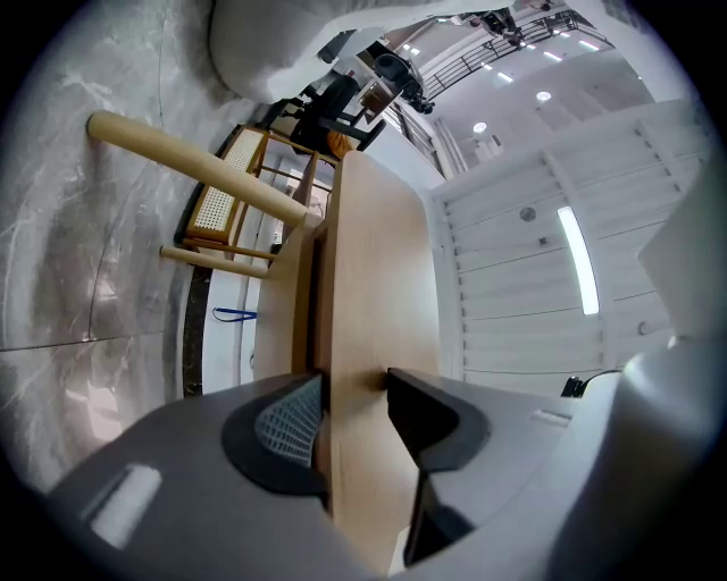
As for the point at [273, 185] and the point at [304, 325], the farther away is the point at [273, 185].
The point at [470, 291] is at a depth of 2.38 m.
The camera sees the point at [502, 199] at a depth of 2.07 m.
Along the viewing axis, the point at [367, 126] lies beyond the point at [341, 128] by 1.21 m.
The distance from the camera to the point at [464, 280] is 2.49 m.
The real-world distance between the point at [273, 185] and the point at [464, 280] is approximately 2.76 m.
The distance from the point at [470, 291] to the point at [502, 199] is 1.57 m.
